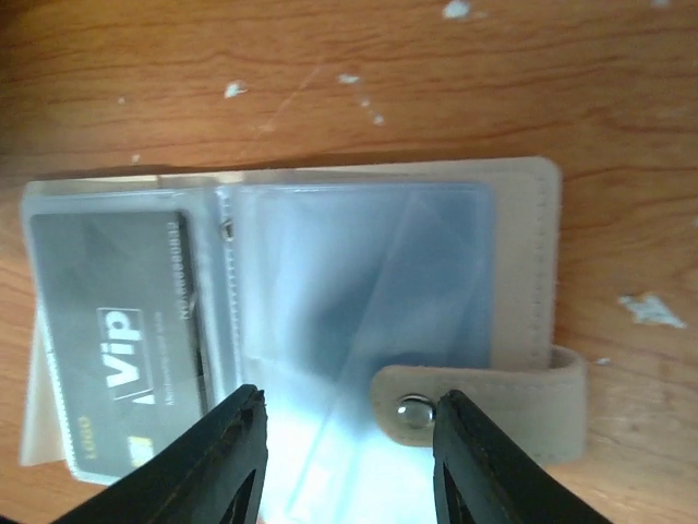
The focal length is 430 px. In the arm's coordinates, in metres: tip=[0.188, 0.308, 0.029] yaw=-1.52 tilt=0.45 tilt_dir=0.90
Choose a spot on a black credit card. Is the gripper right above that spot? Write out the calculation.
Black credit card: at (115, 272)
Going straight down, the gripper lands at: (364, 392)
Gap right in the picture ≈ -0.075 m
Gap up in the picture ≈ 0.025 m
Picture right, in the arm's axes = (cos(yaw), sin(yaw)) = (cos(-1.52), sin(-1.52)) = (0.051, -0.999)
Picture up, in the arm's axes = (-sin(yaw), cos(yaw)) = (0.999, 0.051)
Move = gap right × picture right + gap up × picture up = -0.075 × (0.051, -0.999) + 0.025 × (0.999, 0.051) = (0.021, 0.076) m
New position = tip + move = (0.188, 0.308) + (0.021, 0.076) = (0.209, 0.384) m
Distance to move = √(0.021² + 0.076²) = 0.079 m
Lined up (within 0.02 m)? 0.079 ≥ 0.02, so no
